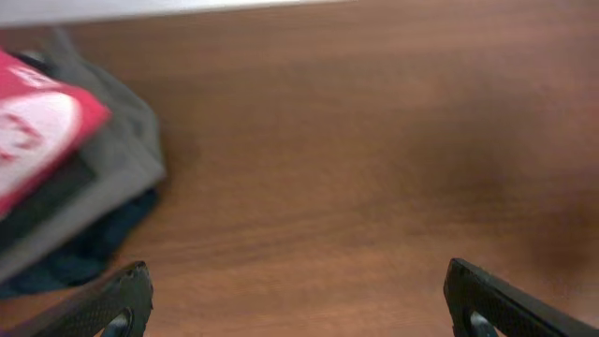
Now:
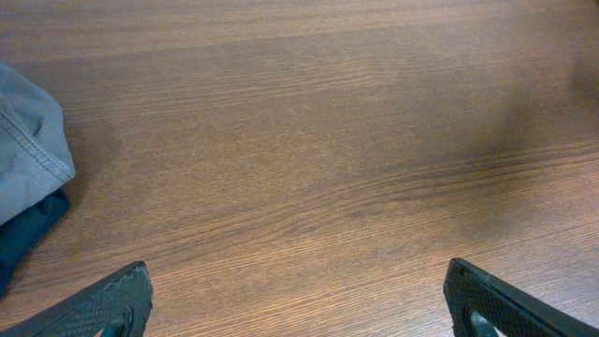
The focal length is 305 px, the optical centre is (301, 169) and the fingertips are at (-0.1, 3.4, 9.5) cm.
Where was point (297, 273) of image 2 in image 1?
[353, 283]
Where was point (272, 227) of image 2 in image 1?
[331, 237]
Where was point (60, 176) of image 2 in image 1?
[154, 175]
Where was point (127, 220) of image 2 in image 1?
[202, 218]
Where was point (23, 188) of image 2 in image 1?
[124, 184]
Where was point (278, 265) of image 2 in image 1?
[335, 273]
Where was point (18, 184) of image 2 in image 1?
[121, 180]
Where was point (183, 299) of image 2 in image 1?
[247, 295]
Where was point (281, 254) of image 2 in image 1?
[338, 263]
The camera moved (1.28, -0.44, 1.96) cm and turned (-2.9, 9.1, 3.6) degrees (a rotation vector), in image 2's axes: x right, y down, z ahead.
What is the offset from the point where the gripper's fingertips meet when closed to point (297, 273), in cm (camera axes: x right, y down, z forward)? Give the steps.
Same point in image 1: (353, 283)
Lens distortion: small
Without the rotation = (353, 283) rotated by (2.9, -9.1, -3.6) degrees = (310, 262)
Parallax in x = 310 − 297 = 13 px
Pixels from centre = 310 − 301 = 9 px
Depth = (focal length × move right − pixels from centre × move ahead) / parallax = (305 × 1.28 − 9 × 1.96) / 13 = (390.4 − 17.64) / 13 = 372.76 / 13 = 28.7 cm
Right of the camera = (x − centre x) × depth / focal length = (297 − 301) × 28.7 / 305 = -0.4 cm
Down from the camera = (y − centre y) × depth / focal length = (273 − 169) × 28.7 / 305 = 9.8 cm
Offset = (right, down, depth) − fingertips = (-0.4, 9.8, 28.7) − (-0.1, 3.4, 9.5) = (-0.3, 6.4, 19.2) cm
If I closed now, would that point be between the fingertips? no
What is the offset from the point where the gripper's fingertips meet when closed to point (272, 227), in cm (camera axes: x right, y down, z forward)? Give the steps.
Same point in image 1: (331, 237)
Lens distortion: small
Without the rotation = (331, 237) rotated by (2.9, -9.1, -3.6) degrees = (286, 220)
Parallax in x = 286 − 272 = 14 px
Pixels from centre = 286 − 301 = -15 px
Depth = (focal length × move right − pixels from centre × move ahead) / parallax = (305 × 1.28 − (-15) × 1.96) / 14 = (390.4 − (-29.4)) / 14 = 419.8 / 14 = 30.0 cm
Right of the camera = (x − centre x) × depth / focal length = (272 − 301) × 30.0 / 305 = -2.9 cm
Down from the camera = (y − centre y) × depth / focal length = (227 − 169) × 30.0 / 305 = 5.7 cm
Offset = (right, down, depth) − fingertips = (-2.9, 5.7, 30.0) − (-0.1, 3.4, 9.5) = (-2.8, 2.3, 20.5) cm
If I closed now, would that point be between the fingertips? no
